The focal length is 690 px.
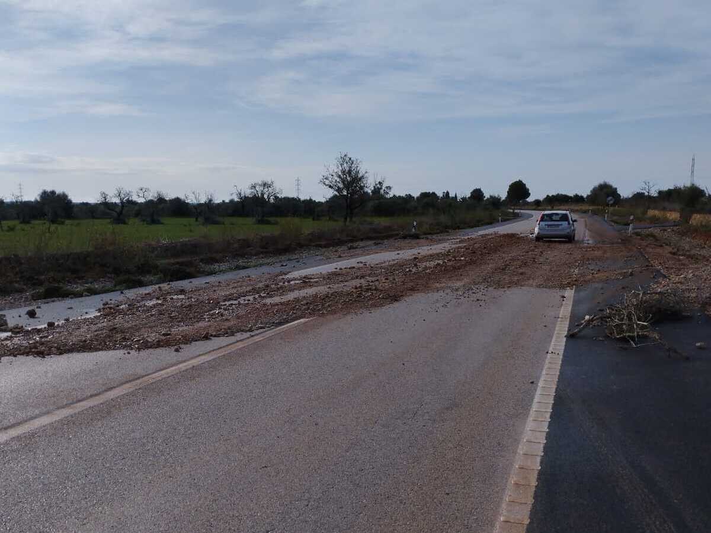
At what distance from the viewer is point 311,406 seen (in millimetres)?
6375

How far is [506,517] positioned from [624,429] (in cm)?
207

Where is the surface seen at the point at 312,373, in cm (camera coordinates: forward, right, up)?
(759, -47, -119)

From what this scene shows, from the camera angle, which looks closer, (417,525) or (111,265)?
(417,525)

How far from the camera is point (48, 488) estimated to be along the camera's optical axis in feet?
15.0

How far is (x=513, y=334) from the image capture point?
9930 millimetres

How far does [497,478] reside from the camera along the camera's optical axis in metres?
4.73

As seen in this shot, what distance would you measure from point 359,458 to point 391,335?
16.0 feet

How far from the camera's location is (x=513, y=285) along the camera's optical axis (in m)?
15.8

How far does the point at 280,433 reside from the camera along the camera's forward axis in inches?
222

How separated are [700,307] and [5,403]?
1009cm

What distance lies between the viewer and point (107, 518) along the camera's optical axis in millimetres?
4133

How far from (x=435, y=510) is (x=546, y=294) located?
427 inches

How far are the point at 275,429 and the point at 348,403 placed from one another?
3.11ft

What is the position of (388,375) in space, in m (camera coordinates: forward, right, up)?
(7.55, 0.37, -1.20)

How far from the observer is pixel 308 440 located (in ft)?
17.9

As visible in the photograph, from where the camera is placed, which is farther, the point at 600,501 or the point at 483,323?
the point at 483,323

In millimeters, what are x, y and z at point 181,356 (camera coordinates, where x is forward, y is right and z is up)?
(8531, -2162, -1124)

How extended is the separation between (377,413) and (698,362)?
420cm

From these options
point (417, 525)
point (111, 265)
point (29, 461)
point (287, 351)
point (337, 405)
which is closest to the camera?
point (417, 525)

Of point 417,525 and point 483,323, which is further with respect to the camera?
point 483,323

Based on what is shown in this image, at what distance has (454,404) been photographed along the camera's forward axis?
6438 mm

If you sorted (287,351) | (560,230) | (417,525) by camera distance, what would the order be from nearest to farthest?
1. (417,525)
2. (287,351)
3. (560,230)
